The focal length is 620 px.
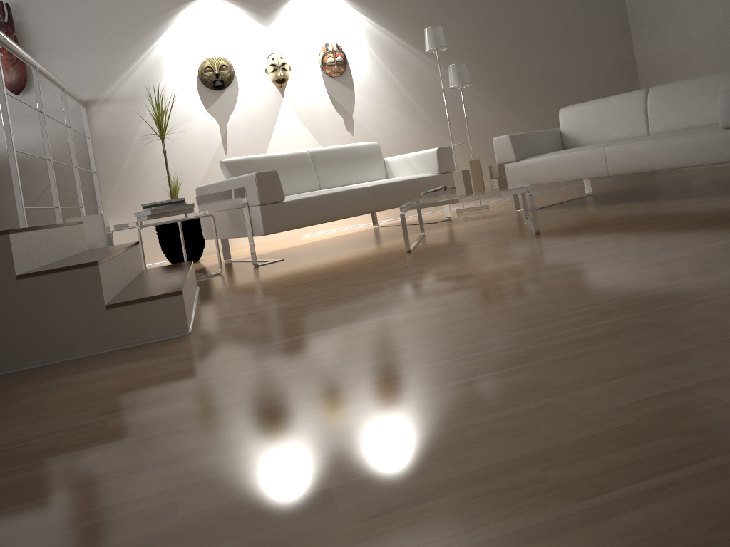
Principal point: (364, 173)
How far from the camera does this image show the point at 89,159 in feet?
17.5

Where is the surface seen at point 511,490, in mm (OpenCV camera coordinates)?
(186, 402, 792)

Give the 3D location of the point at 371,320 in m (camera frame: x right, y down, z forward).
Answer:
(0.02, 0.44, 1.87)

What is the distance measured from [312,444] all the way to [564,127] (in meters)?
4.27

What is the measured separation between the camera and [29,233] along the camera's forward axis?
224 cm

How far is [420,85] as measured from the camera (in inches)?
240

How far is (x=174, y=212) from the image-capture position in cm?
374

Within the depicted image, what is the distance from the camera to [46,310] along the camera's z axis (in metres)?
2.04

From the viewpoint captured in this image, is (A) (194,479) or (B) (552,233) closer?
(A) (194,479)

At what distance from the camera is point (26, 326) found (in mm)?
2020

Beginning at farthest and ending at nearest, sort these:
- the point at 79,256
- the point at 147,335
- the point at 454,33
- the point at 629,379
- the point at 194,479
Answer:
the point at 454,33, the point at 79,256, the point at 147,335, the point at 629,379, the point at 194,479

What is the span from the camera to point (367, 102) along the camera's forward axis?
19.5 feet

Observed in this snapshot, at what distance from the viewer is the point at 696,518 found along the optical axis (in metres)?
0.67

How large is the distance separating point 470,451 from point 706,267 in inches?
49.8

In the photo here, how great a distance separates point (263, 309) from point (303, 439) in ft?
4.37

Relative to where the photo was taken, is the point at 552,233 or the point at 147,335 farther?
the point at 552,233

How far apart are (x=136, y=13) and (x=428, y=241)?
3483 millimetres

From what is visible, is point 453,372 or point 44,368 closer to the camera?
point 453,372

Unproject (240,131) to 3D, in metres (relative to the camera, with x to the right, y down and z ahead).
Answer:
(-1.13, -0.38, 5.66)

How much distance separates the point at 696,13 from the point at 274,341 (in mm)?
5565

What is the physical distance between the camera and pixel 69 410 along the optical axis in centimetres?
146

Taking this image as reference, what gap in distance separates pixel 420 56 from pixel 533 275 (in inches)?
167

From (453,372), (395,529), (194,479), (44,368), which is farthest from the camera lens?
(44,368)
